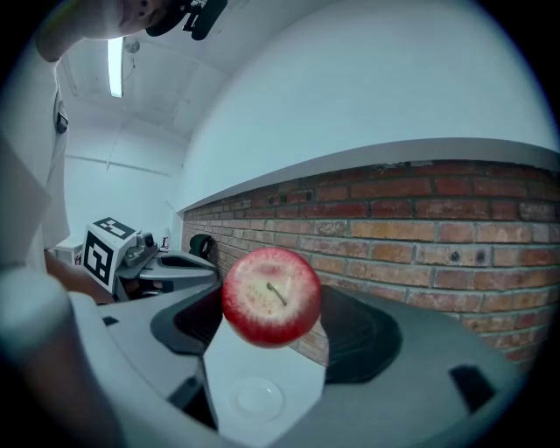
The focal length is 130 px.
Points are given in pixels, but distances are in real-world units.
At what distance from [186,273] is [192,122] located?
289.3cm

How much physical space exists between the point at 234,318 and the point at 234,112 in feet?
3.542

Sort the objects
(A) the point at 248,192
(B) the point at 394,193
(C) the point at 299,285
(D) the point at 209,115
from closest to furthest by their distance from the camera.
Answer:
(C) the point at 299,285 < (B) the point at 394,193 < (A) the point at 248,192 < (D) the point at 209,115

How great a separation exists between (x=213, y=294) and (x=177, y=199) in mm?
2565

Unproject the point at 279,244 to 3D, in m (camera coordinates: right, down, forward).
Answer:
(0.015, 0.090, 0.549)

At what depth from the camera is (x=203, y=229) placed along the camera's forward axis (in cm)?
122.5

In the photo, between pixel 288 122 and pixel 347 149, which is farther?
pixel 288 122

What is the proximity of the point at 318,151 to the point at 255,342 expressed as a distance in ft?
1.222

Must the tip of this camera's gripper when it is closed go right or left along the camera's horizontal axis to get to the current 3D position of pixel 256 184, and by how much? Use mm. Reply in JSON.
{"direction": "left", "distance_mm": 75}

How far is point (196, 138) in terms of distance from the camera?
1.610m

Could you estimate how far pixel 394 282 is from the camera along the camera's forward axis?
0.863 ft

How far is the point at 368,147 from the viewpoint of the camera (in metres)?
0.228

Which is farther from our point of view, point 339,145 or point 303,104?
point 303,104

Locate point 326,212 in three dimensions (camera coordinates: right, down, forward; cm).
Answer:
(17.0, -3.7, 42.3)

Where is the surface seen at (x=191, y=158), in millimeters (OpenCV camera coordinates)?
(-1177, -898, 1547)

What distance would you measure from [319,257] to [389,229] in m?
0.229

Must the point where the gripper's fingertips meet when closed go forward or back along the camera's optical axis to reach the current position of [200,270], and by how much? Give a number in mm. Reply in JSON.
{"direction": "forward", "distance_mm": 58}

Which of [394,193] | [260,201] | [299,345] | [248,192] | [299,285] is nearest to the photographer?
[299,285]

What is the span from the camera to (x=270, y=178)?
48.1cm

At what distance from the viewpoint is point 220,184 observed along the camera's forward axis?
0.691 metres

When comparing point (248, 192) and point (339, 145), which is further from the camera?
point (248, 192)

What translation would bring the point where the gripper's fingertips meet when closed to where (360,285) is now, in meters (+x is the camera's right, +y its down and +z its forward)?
(0.252, 0.127, 0.215)

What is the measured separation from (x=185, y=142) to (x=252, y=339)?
3224 millimetres

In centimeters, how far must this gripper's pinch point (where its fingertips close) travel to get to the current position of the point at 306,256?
37.6

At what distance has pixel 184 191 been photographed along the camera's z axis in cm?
154.2

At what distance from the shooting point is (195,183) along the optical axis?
1.118 m

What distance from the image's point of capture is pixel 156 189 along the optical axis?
1798 mm
